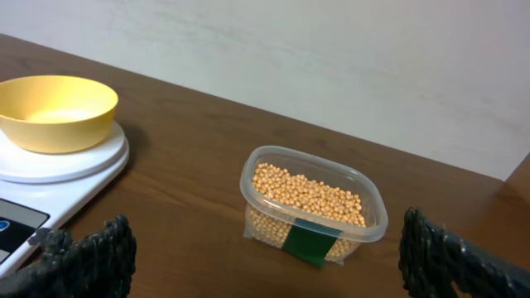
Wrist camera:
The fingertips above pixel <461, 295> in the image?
yes
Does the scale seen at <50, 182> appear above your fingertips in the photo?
yes
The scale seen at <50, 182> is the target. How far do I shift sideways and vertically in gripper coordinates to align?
8.3 inches left, 2.8 inches down
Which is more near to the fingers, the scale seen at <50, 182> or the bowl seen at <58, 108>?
the scale
